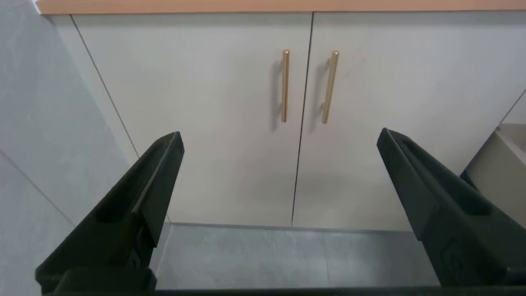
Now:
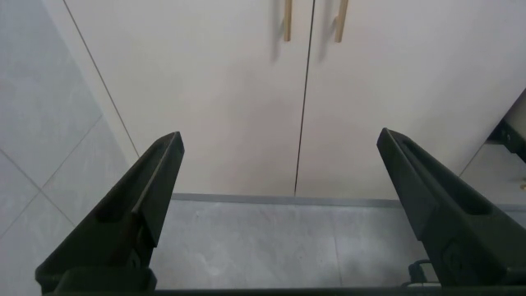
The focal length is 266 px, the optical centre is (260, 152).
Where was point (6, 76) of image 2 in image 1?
[63, 155]
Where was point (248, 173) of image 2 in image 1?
[251, 209]
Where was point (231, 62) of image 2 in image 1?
[238, 131]
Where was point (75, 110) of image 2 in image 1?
[108, 167]
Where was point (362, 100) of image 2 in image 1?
[347, 158]
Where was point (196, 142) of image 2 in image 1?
[207, 186]
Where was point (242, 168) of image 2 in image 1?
[246, 205]
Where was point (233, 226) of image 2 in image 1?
[237, 251]
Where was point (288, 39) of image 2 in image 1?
[284, 121]
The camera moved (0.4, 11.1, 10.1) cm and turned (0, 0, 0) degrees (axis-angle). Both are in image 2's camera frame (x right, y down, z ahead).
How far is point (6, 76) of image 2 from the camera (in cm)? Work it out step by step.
Same point in image 1: (63, 155)
Lens distortion: small
With the camera's turn undone = (63, 155) rotated by (0, 0, 0) degrees = (63, 155)
Parallax in y = 155 - 76 = 79 px
Pixels from centre = 155 - 152 = 3 px
Depth = (focal length · move down - pixels from centre · move ahead) / parallax = (266 · 11.1 - 3 · 10.1) / 79 = (2952.6 - 30.3) / 79 = 2922.3 / 79 = 37.0 cm
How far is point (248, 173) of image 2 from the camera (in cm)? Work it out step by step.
Same point in image 1: (251, 209)
Lens distortion: small
With the camera's turn undone = (251, 209) rotated by (0, 0, 0) degrees = (251, 209)
Parallax in y = 209 - 173 = 36 px
Pixels from centre = 209 - 152 = 57 px
Depth = (focal length · move down - pixels from centre · move ahead) / parallax = (266 · 11.1 - 57 · 10.1) / 36 = (2952.6 - 575.7) / 36 = 2376.9 / 36 = 66.0 cm
